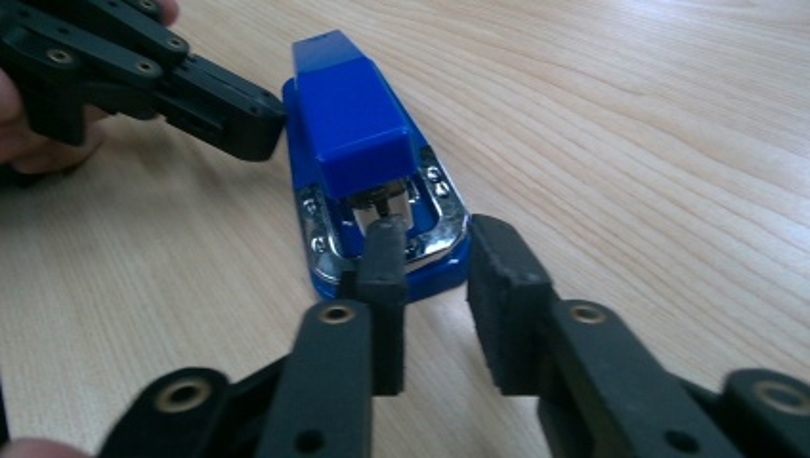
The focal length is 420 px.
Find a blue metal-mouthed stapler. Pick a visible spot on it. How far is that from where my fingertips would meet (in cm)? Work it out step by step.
Where the fingertips would meet: at (437, 252), depth ≈ 11.2 cm
Blue metal-mouthed stapler: at (369, 176), depth ≈ 9.6 cm
Ahead = object depth − fingertip depth = 9.6 − 11.2 = -1.6 cm
Right of the fingertips ≈ -1.7 cm
Down from the fingertips ≈ -1.9 cm
Straight-line distance = √(ahead² + right² + down²) = √((-1.6)² + (-1.7)² + (-1.9)²) = 3.0 cm
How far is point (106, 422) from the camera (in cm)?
12.6
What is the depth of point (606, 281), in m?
0.130
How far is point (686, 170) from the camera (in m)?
0.151
